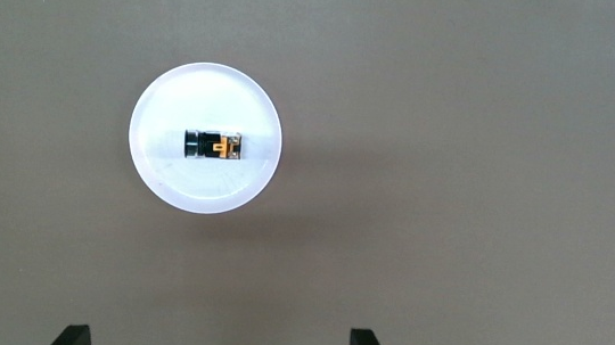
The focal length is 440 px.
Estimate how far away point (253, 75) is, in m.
0.537
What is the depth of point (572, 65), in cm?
53.5
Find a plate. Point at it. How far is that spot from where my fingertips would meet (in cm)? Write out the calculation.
Where the fingertips would meet: pixel (224, 339), depth: about 16.4 cm
Plate: pixel (206, 190), depth: about 57.0 cm
Ahead = object depth - fingertip depth = 57.0 - 16.4 = 40.6 cm
Right of the fingertips: about -4.9 cm
Down from the fingertips: about -4.5 cm
Total distance = sqrt(ahead^2 + right^2 + down^2) = sqrt(40.6^2 + (-4.9)^2 + (-4.5)^2) = 41.1 cm
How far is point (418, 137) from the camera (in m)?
0.555
